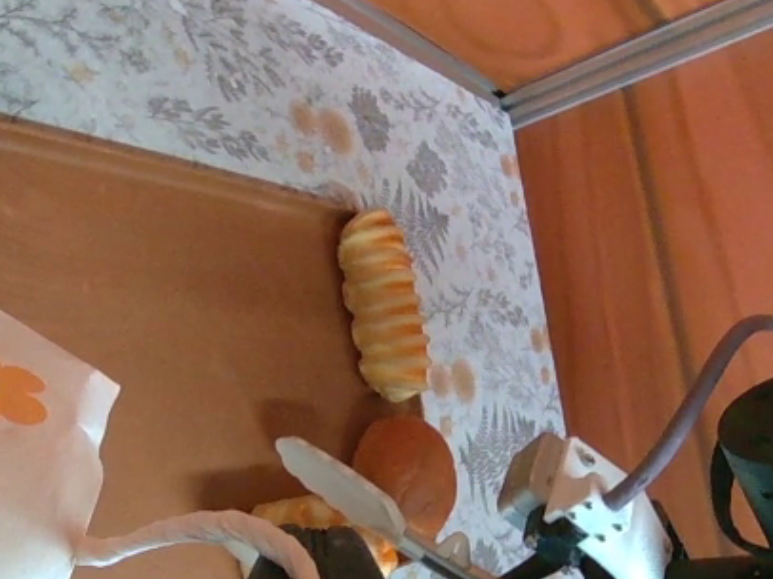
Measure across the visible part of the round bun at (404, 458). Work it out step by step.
Real size ≈ 8.0 cm
Edges: (374, 426), (451, 508)
Size in pixels = sqrt((451 - 374)^2 + (508 - 426)^2) = 112 px
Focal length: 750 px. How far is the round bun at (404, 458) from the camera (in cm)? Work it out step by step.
Distance = focal length * real size / size in pixels = 750 * 8.0 / 112 = 53.6 cm
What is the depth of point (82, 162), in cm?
41.8
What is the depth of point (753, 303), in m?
0.751
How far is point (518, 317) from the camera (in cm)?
79.2
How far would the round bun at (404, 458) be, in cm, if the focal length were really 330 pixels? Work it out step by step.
Distance = focal length * real size / size in pixels = 330 * 8.0 / 112 = 23.6 cm
